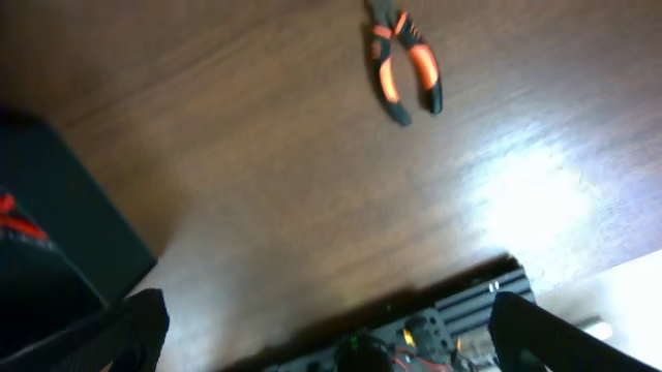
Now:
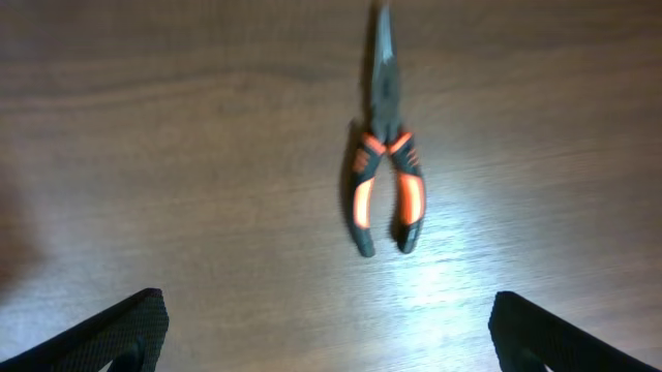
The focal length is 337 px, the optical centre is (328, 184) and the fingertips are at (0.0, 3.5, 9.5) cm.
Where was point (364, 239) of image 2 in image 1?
[399, 112]
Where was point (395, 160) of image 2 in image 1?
[402, 39]
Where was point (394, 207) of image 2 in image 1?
[416, 79]
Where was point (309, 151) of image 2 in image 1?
[337, 59]
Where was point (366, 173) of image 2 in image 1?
[382, 56]
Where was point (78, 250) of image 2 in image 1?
[205, 185]
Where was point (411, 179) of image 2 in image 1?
[419, 49]
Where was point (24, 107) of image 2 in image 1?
[149, 94]
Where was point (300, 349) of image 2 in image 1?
[381, 226]
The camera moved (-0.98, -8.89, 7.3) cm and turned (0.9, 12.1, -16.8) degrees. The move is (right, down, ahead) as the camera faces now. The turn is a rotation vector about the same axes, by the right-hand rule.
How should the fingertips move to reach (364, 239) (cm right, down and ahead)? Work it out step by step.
Same point in image 1: (399, 112)
Lens distortion: small
Without the rotation = (399, 112) rotated by (-0.9, -12.1, 16.8) degrees = (344, 132)
Parallax in y = 132 − 239 = -107 px
Pixels from centre = 132 − 184 = -52 px
Depth = (focal length × move down − pixels from centre × move ahead) ÷ parallax = (337 × (-8.89) − (-52) × 7.3) ÷ (-107) = (-2995.93 − (-379.6)) ÷ (-107) = -2616.33 ÷ (-107) = 24.5 cm
Right of the camera = (x − centre x) × depth ÷ focal length = (364 − 328) × 24.5 ÷ 337 = 2.6 cm
Down from the camera = (y − centre y) × depth ÷ focal length = (239 − 184) × 24.5 ÷ 337 = 4.0 cm
Offset = (right, down, depth) − fingertips = (2.6, 4.0, 24.5) − (0.0, 3.5, 9.5) = (2.6, 0.5, 15.0) cm
Between the fingers? no
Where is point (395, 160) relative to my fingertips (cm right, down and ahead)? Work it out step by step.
Same point in image 1: (402, 39)
Lens distortion: small
Without the rotation = (402, 39) rotated by (-0.9, -12.1, 16.8) degrees = (367, 66)
Parallax in y = 66 − 160 = -94 px
Pixels from centre = 66 − 184 = -118 px
Depth = (focal length × move down − pixels from centre × move ahead) ÷ parallax = (337 × (-8.89) − (-118) × 7.3) ÷ (-94) = (-2995.93 − (-861.4)) ÷ (-94) = -2134.53 ÷ (-94) = 22.7 cm
Right of the camera = (x − centre x) × depth ÷ focal length = (395 − 328) × 22.7 ÷ 337 = 4.5 cm
Down from the camera = (y − centre y) × depth ÷ focal length = (160 − 184) × 22.7 ÷ 337 = -1.6 cm
Offset = (right, down, depth) − fingertips = (4.5, -1.6, 22.7) − (0.0, 3.5, 9.5) = (4.5, -5.1, 13.2) cm
Between the fingers? no
